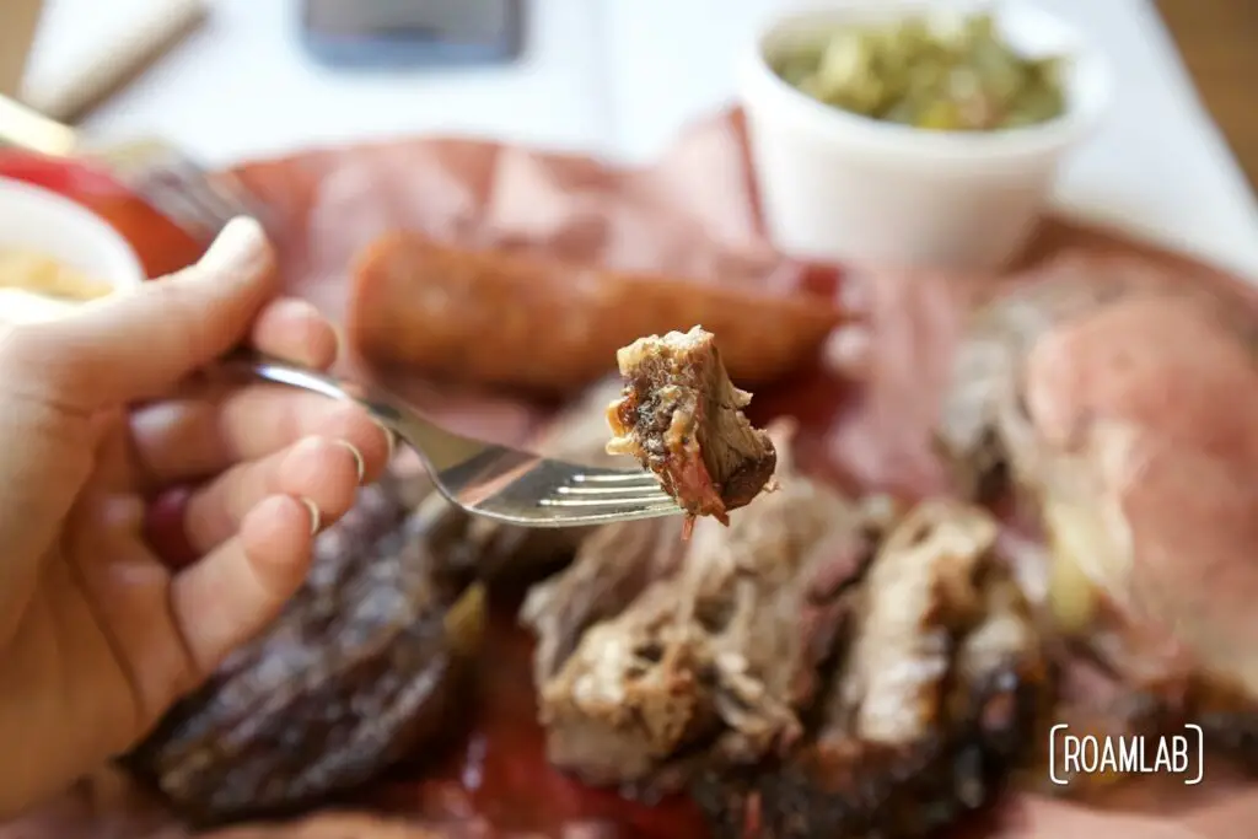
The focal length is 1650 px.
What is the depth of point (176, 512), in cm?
45.2
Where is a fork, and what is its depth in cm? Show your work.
Position in the image: (485, 462)
Opposite edges: (225, 360), (671, 515)
Span in the image = sqrt((671 - 225)^2 + (515 - 360)^2) = 472 px
Physical span: about 10.9 cm
Distance from the camera = focal length * physical span / span in the image = 1650 * 10.9 / 472 = 38.1 cm
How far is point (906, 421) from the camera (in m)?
0.551
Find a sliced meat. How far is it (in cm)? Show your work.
Position in the image: (689, 636)
Opposite edges: (548, 745), (855, 509)
Span in the image = sqrt((855 - 548)^2 + (745 - 509)^2) = 387 px
Physical span: about 10.3 cm
Distance from the camera = focal length * physical span / span in the image = 1650 * 10.3 / 387 = 43.9 cm
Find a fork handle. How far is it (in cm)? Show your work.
Position in the image: (323, 387)
Opposite edges: (227, 355), (417, 420)
Span in the image = sqrt((417 - 227)^2 + (420 - 355)^2) = 201 px
Physical span: about 5.0 cm
Distance from the camera = focal length * physical span / span in the image = 1650 * 5.0 / 201 = 41.0 cm
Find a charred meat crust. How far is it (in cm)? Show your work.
Position in the image: (323, 681)
Opposite edges: (179, 811), (439, 575)
Span in the image = sqrt((439 - 179)^2 + (811 - 575)^2) = 351 px
Physical span: about 9.3 cm
Distance from the camera = focal length * physical span / span in the image = 1650 * 9.3 / 351 = 43.7 cm
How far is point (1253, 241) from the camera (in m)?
0.649
